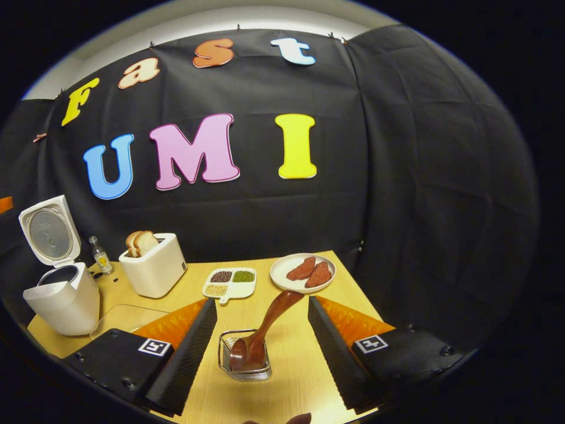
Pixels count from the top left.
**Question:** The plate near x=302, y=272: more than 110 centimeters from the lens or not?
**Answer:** no

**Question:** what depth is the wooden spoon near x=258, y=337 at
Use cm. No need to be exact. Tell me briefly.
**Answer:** Approximately 22 centimeters.

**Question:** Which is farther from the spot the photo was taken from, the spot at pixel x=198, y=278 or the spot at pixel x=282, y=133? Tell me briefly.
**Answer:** The spot at pixel x=282, y=133, by depth.

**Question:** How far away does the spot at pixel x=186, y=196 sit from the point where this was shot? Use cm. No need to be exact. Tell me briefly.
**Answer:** About 67 centimeters from the camera.

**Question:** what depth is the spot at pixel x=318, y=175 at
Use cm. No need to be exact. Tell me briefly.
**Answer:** The spot at pixel x=318, y=175 sits about 76 centimeters away.

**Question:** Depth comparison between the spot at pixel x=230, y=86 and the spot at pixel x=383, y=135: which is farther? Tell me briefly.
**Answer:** the spot at pixel x=383, y=135

